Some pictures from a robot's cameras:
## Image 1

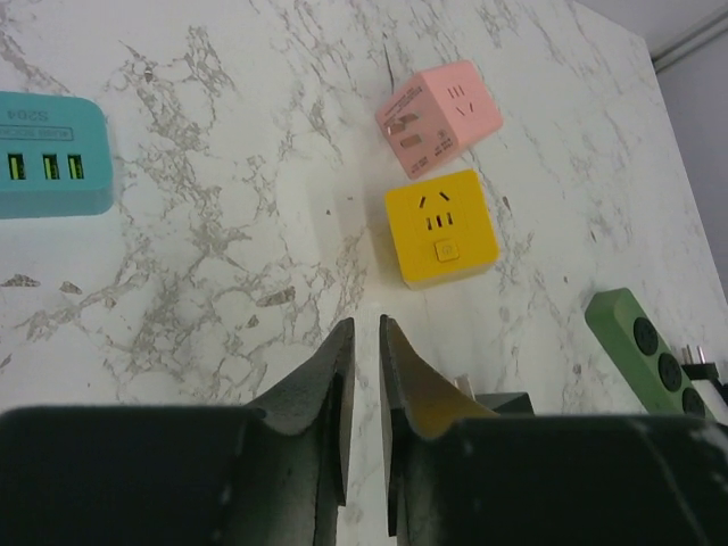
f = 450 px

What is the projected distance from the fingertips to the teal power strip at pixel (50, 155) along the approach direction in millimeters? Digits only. 89
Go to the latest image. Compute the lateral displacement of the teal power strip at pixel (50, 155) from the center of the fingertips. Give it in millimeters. 144 left
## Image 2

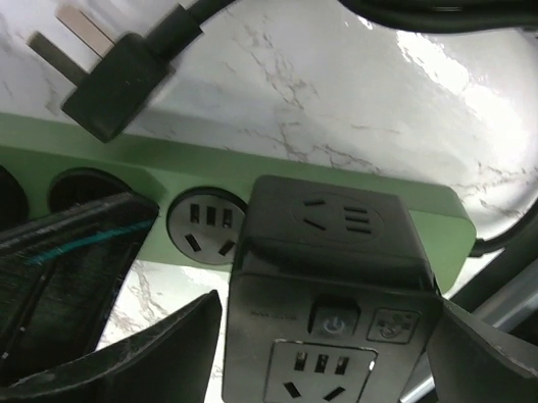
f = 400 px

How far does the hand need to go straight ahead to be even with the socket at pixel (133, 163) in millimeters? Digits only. 39
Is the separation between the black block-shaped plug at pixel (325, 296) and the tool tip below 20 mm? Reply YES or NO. NO
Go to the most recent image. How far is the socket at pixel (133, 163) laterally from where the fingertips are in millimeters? 69 left
